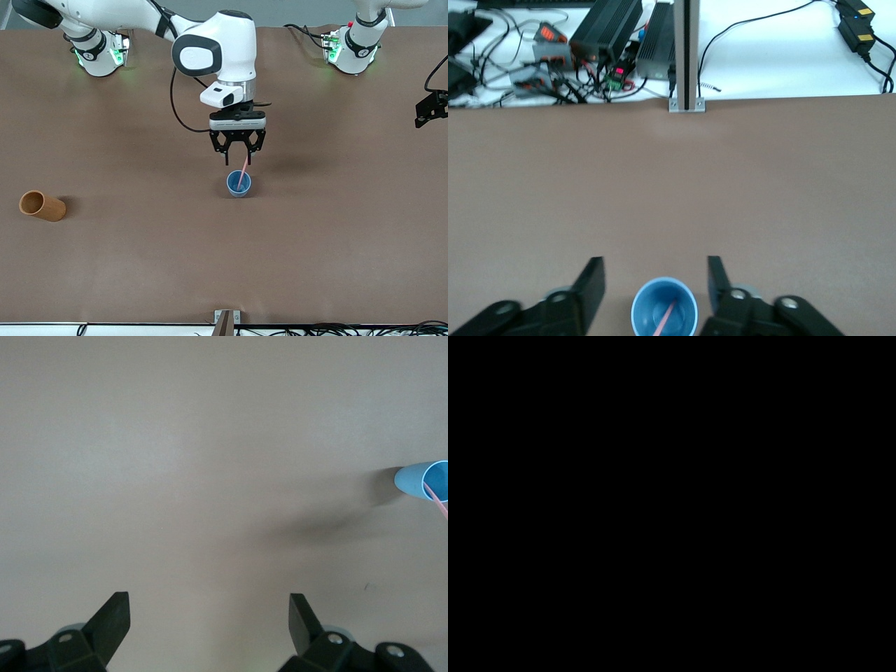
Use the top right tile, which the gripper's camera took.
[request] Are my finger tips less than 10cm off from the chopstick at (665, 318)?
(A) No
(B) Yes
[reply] A
